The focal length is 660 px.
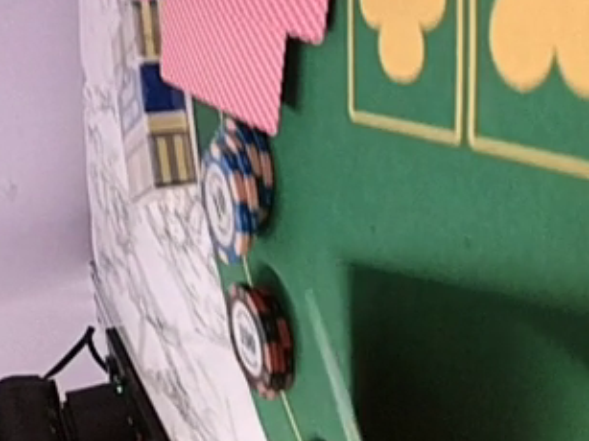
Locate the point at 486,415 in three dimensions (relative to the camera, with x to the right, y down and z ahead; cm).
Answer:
(4.0, 4.1, 13.2)

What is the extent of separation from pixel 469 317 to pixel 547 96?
50 millimetres

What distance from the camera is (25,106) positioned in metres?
0.65

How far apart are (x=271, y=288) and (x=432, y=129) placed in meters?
0.11

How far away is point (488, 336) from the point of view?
0.418ft

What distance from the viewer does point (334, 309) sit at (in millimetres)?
187

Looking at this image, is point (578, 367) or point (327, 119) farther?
point (327, 119)

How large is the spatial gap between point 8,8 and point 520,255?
2.055 feet

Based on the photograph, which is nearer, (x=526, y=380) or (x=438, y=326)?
(x=526, y=380)

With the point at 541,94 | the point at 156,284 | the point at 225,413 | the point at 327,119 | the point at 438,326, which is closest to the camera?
the point at 541,94

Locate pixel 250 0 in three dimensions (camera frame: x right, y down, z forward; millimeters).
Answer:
(-14, -64, 188)

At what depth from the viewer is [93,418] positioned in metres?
0.55

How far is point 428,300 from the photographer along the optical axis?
144 millimetres

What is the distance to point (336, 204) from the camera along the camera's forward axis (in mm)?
175

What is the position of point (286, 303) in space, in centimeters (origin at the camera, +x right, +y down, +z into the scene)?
(-0.3, 2.8, 21.9)

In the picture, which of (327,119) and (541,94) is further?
(327,119)

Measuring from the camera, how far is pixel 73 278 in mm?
753

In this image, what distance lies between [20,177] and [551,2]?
0.67 m

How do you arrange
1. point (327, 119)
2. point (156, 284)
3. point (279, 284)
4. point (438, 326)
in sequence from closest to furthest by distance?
point (438, 326)
point (327, 119)
point (279, 284)
point (156, 284)

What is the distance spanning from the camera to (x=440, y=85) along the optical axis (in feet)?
0.42

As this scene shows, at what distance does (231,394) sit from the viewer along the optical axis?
0.30 metres

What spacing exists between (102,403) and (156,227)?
24.9 centimetres

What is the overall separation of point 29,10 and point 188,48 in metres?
0.47
